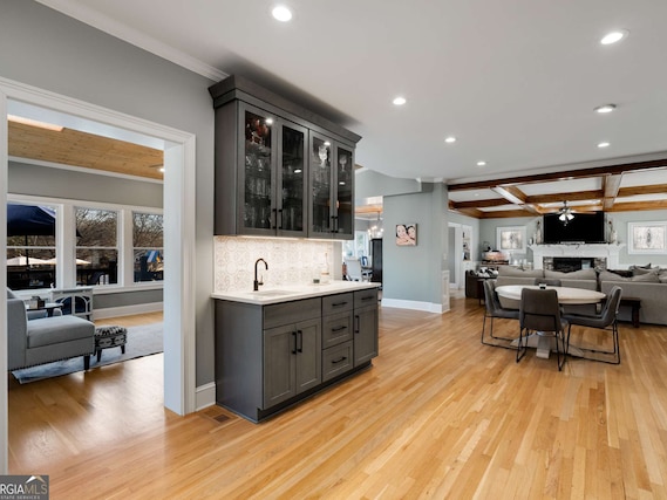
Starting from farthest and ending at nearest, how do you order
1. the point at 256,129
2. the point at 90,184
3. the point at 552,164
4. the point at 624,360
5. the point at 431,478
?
the point at 90,184 → the point at 552,164 → the point at 624,360 → the point at 256,129 → the point at 431,478

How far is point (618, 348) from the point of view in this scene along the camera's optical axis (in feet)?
13.1

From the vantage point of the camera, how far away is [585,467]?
1.94 m

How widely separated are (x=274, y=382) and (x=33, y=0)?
2.74 m

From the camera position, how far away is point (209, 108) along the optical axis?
9.28ft

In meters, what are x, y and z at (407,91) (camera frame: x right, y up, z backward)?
(0.68, 1.44, -3.09)

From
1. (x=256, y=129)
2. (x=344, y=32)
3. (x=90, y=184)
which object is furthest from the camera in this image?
(x=90, y=184)

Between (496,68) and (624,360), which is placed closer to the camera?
(496,68)

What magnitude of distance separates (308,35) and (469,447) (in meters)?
2.91

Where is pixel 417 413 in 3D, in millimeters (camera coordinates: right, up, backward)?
(660, -1277, -2640)

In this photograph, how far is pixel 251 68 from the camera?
2768mm

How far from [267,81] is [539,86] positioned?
2.35m

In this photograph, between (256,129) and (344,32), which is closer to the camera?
(344,32)

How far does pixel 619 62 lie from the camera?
2497 millimetres

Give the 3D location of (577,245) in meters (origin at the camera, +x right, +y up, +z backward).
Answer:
(7.74, 0.15, -10.51)

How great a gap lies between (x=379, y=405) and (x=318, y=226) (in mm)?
1701

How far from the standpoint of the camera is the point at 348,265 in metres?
9.78

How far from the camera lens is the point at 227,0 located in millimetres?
1997

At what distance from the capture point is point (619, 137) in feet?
13.4

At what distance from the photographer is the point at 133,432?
2462 mm

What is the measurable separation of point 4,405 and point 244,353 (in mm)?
1285

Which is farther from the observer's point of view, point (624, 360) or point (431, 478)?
point (624, 360)

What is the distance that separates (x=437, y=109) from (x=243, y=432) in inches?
132
